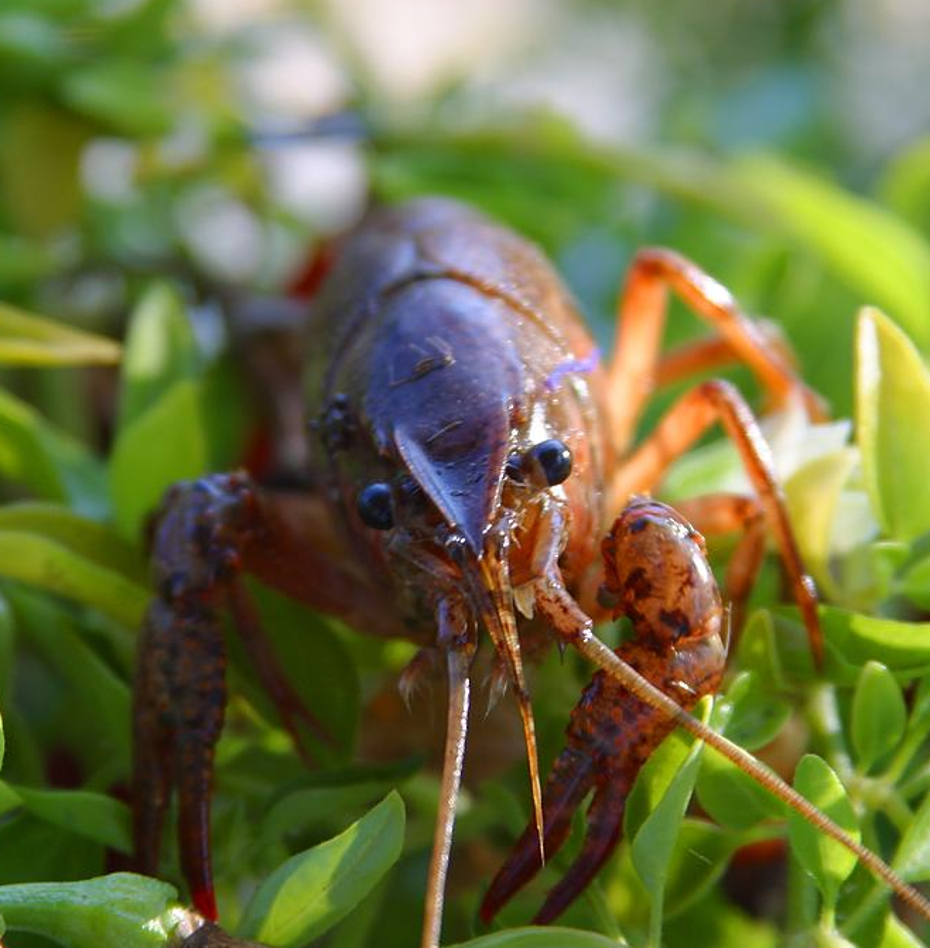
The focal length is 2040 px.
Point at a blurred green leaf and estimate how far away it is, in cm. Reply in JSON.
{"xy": [78, 680], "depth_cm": 17.2}
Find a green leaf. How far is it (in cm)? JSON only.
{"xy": [157, 455], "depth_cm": 18.9}
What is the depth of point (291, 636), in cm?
17.6
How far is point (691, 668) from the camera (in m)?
0.158
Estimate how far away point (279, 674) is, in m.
0.173
